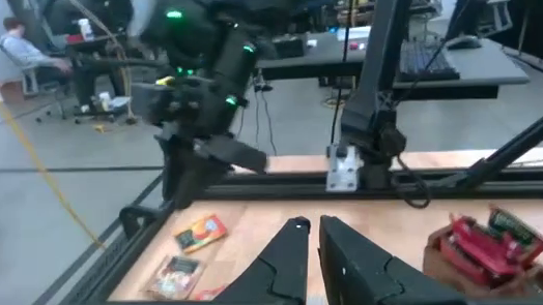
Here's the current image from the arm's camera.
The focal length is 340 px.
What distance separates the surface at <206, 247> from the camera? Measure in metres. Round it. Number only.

0.51

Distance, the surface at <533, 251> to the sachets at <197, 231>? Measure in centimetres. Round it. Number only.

45

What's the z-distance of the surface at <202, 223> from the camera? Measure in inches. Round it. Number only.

22

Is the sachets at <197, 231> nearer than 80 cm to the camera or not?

yes

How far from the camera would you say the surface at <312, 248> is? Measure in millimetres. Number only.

482

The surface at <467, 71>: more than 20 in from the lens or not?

yes

